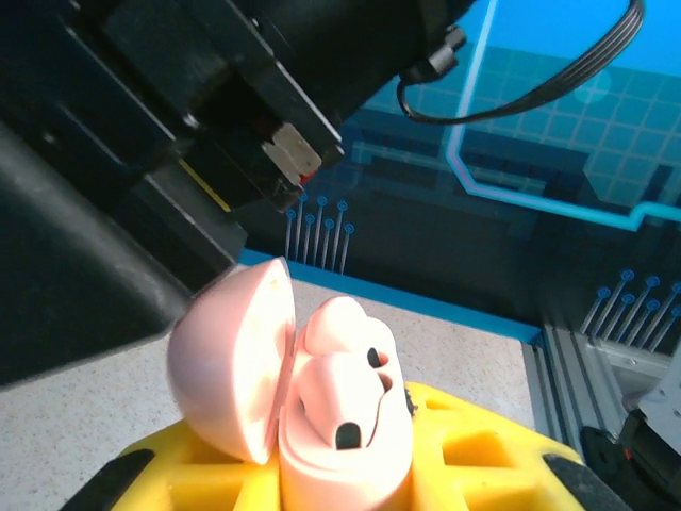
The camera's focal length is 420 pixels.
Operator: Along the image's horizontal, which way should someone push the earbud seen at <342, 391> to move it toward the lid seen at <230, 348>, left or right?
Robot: Left.
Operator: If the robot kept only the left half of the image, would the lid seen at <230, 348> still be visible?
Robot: Yes.
